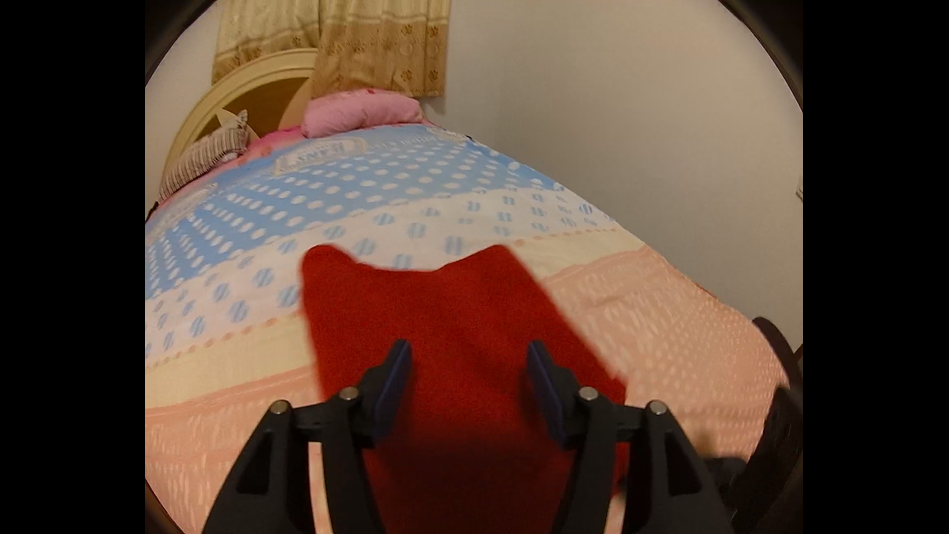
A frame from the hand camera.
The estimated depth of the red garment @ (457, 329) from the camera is 17.7 centimetres.
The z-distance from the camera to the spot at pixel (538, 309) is 19.8 centimetres.
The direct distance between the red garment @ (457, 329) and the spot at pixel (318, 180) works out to 50.3 centimetres.
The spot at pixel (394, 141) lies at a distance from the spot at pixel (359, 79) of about 85.6 centimetres.
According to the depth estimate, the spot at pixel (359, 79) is 99.7 centimetres from the camera.
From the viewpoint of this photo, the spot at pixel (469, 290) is 21.0 centimetres away.
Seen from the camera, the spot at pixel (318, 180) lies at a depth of 46.1 centimetres.
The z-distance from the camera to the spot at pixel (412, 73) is 112.8 centimetres.
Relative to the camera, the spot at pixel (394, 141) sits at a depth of 69.8 centimetres.
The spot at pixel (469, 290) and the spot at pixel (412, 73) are 160.6 centimetres apart.
